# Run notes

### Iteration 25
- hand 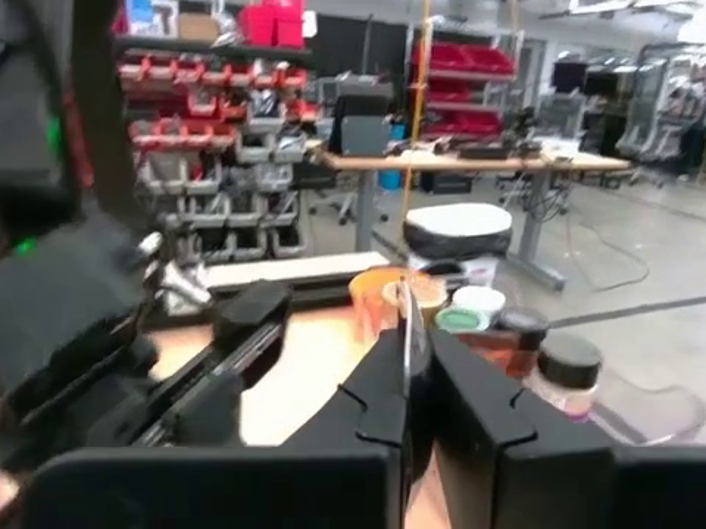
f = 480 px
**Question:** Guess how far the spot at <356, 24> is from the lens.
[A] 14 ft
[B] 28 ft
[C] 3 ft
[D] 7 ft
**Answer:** A

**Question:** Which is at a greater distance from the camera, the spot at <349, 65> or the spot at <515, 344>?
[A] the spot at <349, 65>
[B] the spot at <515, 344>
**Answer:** A

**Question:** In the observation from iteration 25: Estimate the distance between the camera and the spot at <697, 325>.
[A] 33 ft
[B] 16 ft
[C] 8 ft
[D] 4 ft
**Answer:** C

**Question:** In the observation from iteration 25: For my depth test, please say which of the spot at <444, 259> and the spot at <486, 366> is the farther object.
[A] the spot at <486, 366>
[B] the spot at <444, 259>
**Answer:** B


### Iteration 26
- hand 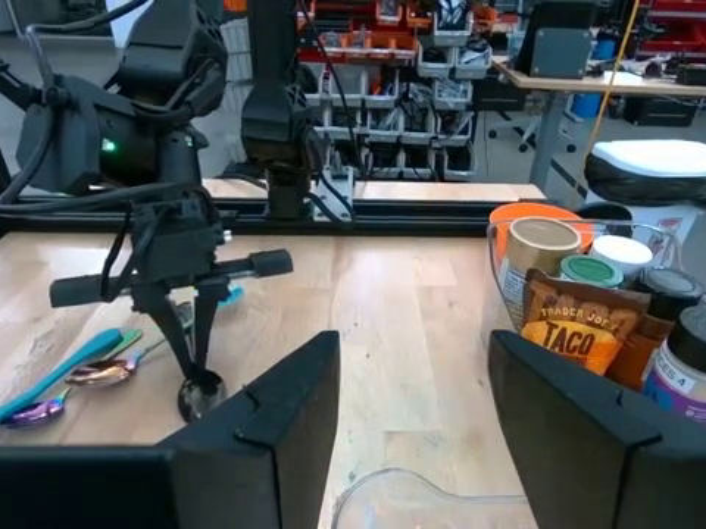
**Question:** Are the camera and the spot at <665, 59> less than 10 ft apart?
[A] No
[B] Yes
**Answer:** B

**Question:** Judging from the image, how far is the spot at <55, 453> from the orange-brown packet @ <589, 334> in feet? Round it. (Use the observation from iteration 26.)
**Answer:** 1 ft

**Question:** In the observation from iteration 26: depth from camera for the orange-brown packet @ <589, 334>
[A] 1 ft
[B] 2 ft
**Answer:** A

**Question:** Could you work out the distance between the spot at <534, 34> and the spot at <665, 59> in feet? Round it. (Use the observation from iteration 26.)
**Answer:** 2 ft

